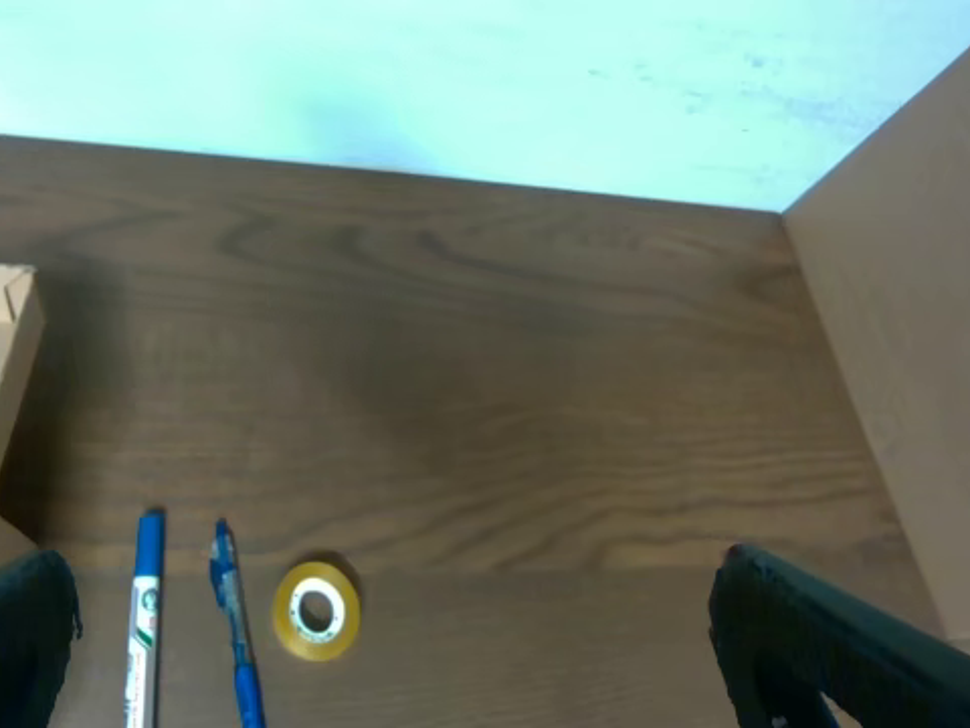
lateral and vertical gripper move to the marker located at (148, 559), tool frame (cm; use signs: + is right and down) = -15.0, 20.8
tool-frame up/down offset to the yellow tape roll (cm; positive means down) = 25.1
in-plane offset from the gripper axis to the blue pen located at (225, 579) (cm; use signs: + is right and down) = -10.5, 22.6
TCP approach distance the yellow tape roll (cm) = 21.8
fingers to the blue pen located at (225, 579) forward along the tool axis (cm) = 24.7
